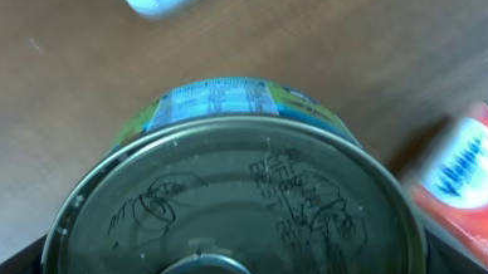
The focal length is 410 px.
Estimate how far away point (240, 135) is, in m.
0.07
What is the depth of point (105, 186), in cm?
7.2
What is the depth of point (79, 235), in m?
0.07
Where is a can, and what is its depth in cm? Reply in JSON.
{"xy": [235, 225], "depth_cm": 7.5}
